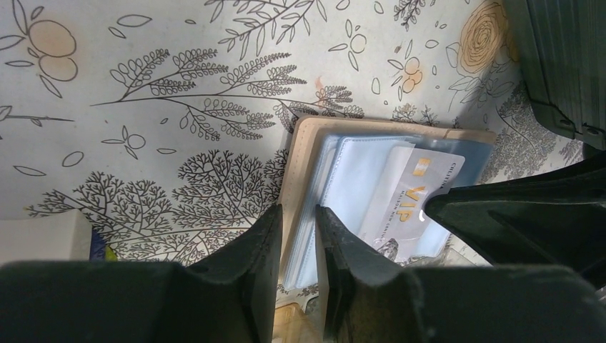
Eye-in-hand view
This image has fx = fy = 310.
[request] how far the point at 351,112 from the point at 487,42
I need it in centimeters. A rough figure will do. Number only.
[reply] 9
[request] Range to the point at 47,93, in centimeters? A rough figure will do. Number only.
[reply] 9
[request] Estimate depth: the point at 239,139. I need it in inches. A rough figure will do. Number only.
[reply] 5
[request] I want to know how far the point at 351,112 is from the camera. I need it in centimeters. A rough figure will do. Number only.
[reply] 15
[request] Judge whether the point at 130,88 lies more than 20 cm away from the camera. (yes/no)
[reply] no
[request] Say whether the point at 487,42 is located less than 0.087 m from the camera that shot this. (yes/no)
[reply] no
